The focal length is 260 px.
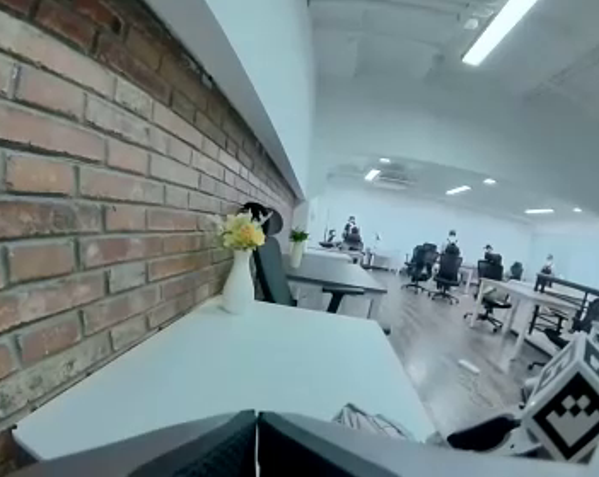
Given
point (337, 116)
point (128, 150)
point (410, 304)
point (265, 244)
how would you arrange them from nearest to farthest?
point (128, 150) → point (265, 244) → point (337, 116) → point (410, 304)

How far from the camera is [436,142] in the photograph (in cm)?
325.2

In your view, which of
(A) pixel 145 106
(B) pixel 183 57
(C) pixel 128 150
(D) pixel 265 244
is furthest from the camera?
(D) pixel 265 244

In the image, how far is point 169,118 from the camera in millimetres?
537

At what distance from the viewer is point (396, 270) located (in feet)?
18.42

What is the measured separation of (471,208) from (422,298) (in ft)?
7.70

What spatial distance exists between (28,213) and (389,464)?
420 millimetres

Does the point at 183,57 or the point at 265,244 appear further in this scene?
the point at 265,244

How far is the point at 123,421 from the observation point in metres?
0.24

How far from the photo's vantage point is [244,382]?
1.339 ft

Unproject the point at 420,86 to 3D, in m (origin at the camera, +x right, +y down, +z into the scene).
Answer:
(1.630, -2.040, 3.216)

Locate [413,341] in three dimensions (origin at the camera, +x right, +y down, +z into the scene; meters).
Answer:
(1.352, 1.135, 2.759)

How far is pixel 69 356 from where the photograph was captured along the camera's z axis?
10.84 inches

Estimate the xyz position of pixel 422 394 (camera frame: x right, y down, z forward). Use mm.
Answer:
(988, 1141, 1699)

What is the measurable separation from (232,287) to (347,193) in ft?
16.54

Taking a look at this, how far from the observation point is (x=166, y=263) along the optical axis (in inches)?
22.43

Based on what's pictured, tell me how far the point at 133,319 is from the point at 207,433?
1.632 feet

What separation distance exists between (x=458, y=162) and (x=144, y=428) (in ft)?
13.09

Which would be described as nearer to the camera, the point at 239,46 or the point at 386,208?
the point at 239,46

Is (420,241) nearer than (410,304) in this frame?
No

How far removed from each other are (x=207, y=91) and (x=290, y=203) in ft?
7.52

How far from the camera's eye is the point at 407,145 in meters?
3.28

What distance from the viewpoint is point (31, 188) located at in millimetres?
227
